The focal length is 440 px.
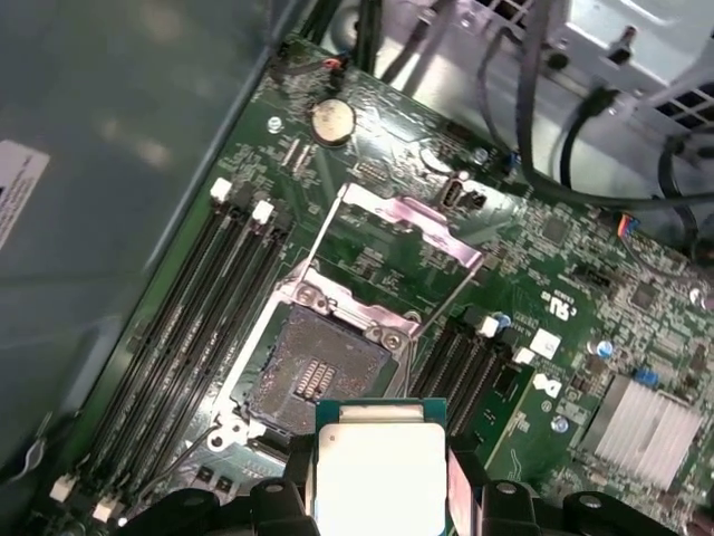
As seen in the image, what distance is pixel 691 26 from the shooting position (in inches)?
5.49

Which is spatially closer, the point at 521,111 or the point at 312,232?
the point at 521,111

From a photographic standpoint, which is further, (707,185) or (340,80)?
(707,185)

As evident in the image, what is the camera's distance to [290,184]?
212mm

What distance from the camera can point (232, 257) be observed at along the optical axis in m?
0.206

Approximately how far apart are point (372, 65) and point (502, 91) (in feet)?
0.231

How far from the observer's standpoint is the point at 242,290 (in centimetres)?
20.9

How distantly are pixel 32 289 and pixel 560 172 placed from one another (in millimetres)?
231

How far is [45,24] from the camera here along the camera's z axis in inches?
3.36

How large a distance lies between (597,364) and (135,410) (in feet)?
0.740

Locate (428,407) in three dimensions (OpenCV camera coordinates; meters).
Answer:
(0.026, 0.047, 0.154)

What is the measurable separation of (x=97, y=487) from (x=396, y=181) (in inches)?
7.67

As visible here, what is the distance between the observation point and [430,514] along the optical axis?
0.144 m

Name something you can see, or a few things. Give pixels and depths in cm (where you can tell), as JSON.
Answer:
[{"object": "green circuit board", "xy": [580, 280], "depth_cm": 22.3}, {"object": "silver hinged retaining plate", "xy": [407, 218]}]

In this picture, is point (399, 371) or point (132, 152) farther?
point (399, 371)

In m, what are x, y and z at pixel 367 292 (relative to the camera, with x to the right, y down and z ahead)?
(0.006, 0.009, 0.215)

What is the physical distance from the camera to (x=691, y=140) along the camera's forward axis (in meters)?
0.238

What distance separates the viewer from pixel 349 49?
0.227 m
